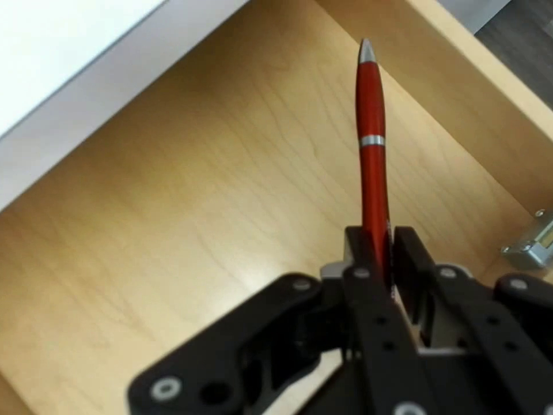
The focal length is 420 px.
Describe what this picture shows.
A black gripper holds a red pen with silver trim over an open, empty-looking drawer with a light wood interior.
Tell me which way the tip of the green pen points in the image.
The pen is red, not green, and its tip points toward the top of the image.
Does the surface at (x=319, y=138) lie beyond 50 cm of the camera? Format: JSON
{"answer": false}
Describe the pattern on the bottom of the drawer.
Light wood grain
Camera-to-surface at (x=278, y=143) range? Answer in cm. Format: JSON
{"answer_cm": 31.6}
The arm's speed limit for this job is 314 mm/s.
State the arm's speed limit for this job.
The arm's speed limit is 314 mm/s.
